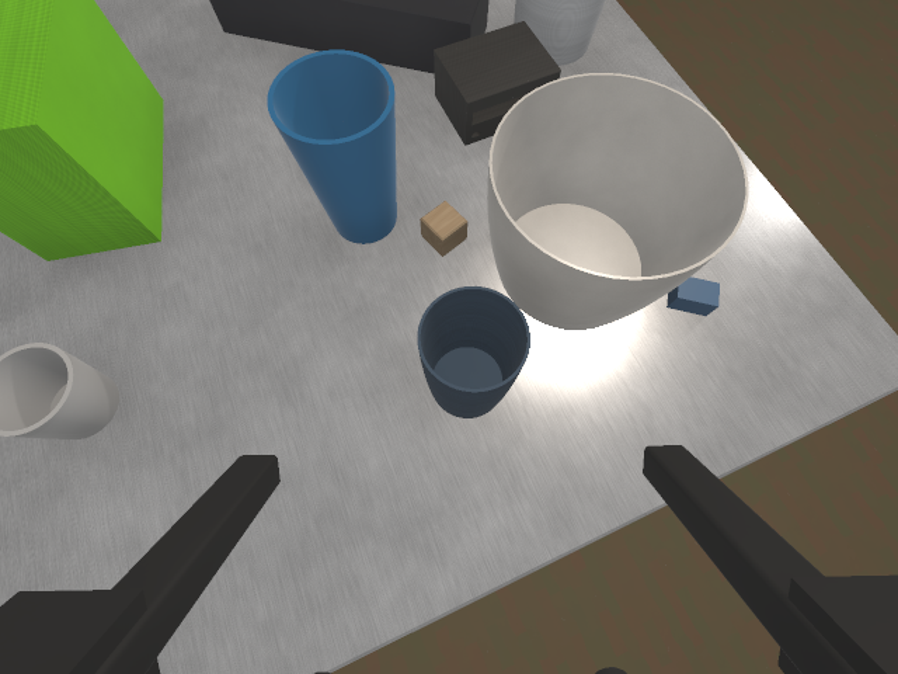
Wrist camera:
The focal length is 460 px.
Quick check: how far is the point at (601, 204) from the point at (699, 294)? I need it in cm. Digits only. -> 9.3
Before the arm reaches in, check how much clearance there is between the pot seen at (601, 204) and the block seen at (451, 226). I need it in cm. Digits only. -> 1.9
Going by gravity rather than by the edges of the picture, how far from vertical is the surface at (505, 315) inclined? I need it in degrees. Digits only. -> 1
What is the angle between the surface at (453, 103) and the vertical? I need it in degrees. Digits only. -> 0
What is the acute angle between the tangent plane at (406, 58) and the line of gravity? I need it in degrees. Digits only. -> 0
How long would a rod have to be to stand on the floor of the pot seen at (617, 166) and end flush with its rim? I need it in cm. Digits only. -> 9.6
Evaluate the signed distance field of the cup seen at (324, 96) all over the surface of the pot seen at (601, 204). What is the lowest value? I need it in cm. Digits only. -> 5.5
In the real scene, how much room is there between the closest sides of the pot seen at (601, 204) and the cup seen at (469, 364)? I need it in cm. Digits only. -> 2.2
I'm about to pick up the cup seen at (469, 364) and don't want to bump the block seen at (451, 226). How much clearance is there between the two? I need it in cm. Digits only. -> 6.7
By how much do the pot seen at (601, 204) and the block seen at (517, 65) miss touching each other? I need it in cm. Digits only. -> 6.7
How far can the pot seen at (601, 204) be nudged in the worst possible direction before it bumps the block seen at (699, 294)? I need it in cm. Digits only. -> 1.5
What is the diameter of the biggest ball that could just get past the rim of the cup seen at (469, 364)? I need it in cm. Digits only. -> 5.1
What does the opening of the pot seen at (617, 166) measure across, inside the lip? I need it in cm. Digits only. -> 12.8
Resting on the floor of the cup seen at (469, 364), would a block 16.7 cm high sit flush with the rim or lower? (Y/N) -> N
